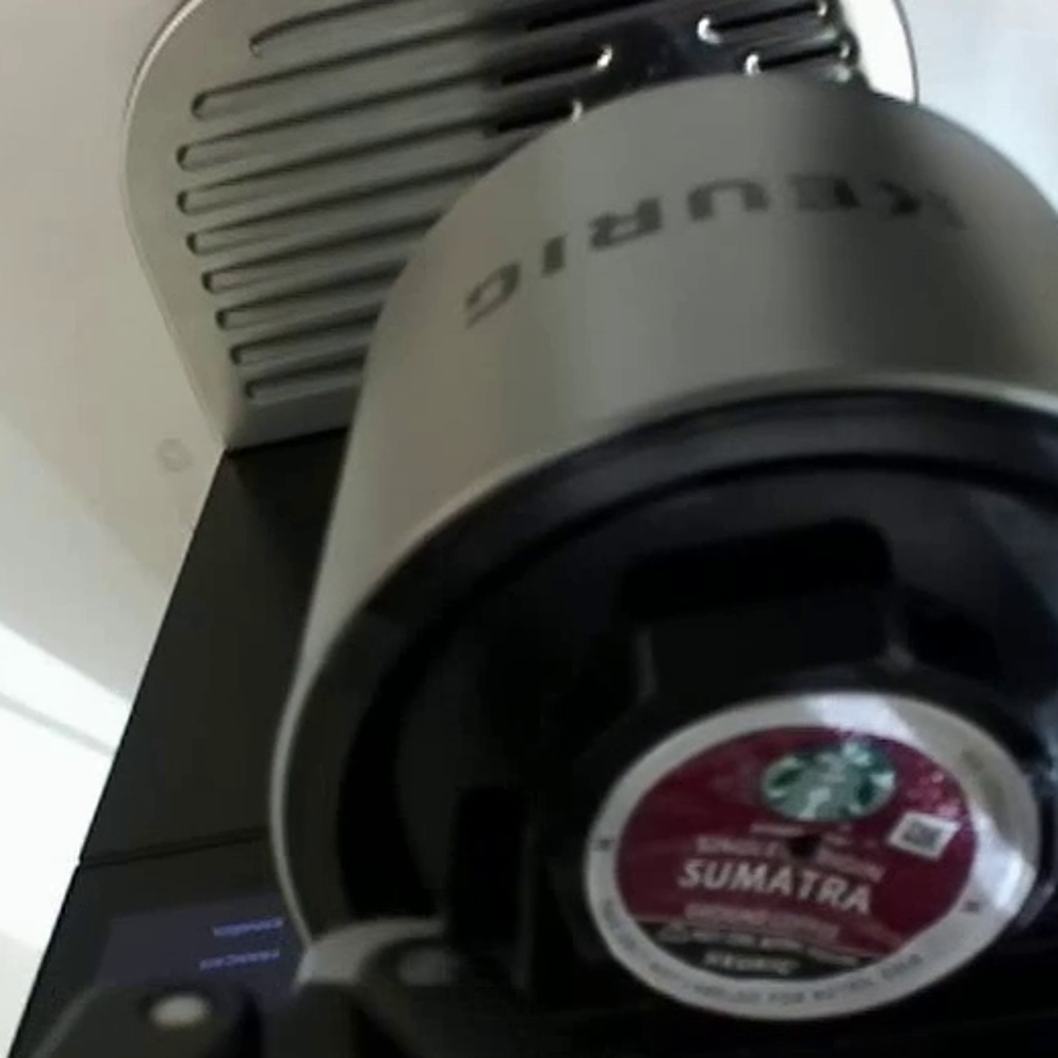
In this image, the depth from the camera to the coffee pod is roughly seventeen centimetres.
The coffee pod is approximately five centimetres in width.
